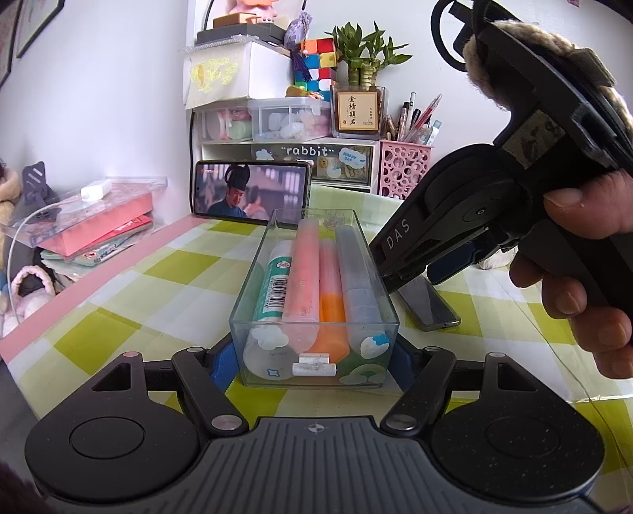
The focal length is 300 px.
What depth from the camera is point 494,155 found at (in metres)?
0.083

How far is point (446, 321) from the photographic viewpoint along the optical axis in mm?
178

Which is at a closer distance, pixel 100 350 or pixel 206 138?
pixel 100 350

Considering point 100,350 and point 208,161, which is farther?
point 208,161

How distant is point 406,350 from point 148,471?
0.324ft

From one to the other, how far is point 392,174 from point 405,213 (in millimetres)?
294

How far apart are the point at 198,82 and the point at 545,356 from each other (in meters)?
0.410

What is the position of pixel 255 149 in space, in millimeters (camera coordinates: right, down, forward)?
(-72, -140, 328)

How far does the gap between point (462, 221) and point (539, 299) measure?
0.177 m

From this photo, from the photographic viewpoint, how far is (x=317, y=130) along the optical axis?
0.348 metres

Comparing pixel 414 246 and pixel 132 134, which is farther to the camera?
pixel 132 134

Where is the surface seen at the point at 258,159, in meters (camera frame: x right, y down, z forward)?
(-0.068, -0.129, 0.332)

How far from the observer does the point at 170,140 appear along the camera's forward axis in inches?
19.22

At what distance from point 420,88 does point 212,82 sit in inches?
11.73

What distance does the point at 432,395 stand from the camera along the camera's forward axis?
0.068 metres

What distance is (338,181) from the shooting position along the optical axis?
0.321 meters

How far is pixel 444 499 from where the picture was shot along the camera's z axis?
36mm

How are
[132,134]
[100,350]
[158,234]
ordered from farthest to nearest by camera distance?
[132,134] > [158,234] > [100,350]

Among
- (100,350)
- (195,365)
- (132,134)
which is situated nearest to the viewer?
(195,365)

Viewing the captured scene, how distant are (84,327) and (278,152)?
10.60 inches

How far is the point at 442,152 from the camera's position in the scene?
40.4cm

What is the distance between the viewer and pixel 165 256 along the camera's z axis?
0.263m

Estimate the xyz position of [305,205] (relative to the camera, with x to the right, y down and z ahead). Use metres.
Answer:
(-0.011, -0.067, 0.317)
